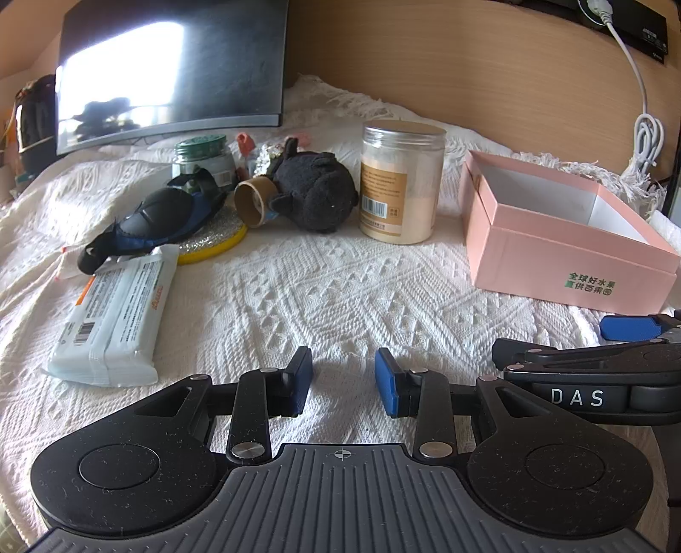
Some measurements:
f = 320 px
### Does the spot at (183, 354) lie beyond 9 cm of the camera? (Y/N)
Y

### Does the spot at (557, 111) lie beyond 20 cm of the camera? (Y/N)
Y

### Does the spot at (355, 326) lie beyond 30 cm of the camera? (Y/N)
N

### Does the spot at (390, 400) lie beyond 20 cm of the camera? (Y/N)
N

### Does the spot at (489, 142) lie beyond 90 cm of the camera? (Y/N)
N

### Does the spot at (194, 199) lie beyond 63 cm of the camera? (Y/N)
N

